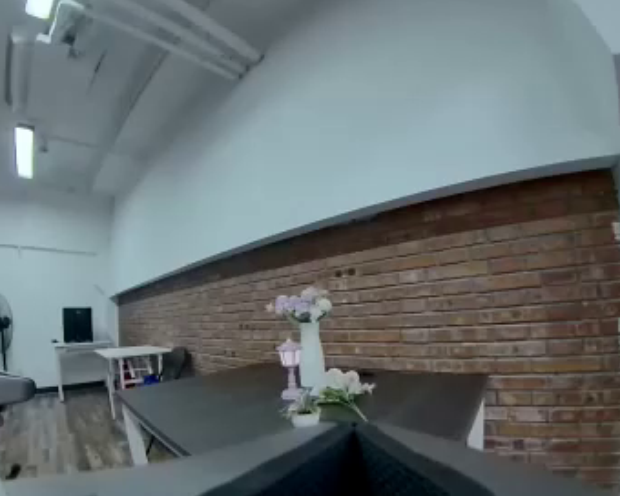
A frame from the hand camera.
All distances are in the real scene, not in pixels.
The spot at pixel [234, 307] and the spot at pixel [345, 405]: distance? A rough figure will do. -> around 1.2 m
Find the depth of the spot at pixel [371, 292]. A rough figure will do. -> around 1.1 m
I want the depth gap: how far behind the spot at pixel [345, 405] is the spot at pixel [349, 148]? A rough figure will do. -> around 0.5 m
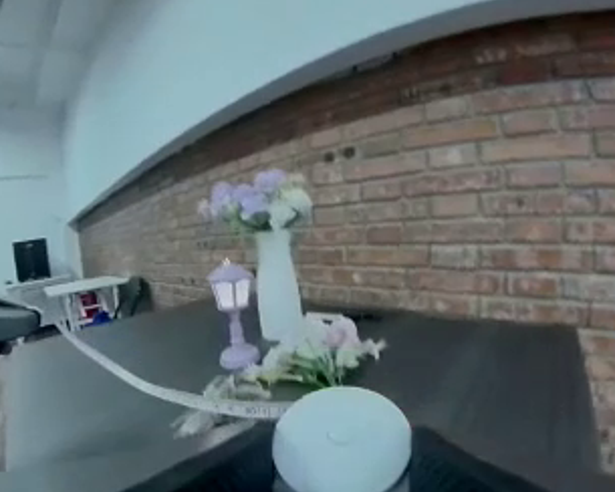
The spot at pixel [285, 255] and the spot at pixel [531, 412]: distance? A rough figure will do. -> around 0.5 m
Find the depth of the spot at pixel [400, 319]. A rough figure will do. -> around 0.7 m
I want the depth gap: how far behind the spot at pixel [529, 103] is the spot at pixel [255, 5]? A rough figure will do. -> around 0.3 m
